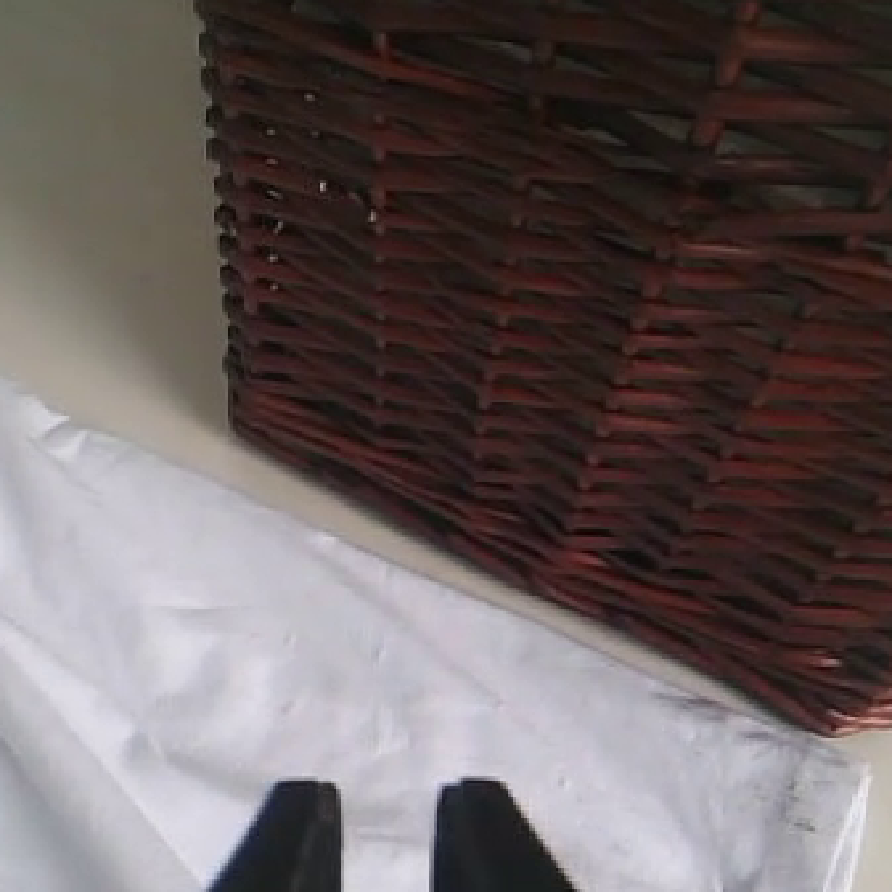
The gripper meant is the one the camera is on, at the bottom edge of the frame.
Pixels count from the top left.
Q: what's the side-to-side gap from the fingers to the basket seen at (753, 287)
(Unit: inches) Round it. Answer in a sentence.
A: I need to move sideways to line up with the basket, and the move is 4in right.
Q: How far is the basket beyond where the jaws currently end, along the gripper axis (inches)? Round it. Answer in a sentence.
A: In the pointing direction, the distance still to close between the jaws and the basket is 8in.
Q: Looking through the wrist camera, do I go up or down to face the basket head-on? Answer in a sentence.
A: To aim directly at the basket, the end effector must shift, in its own camera frame, up.
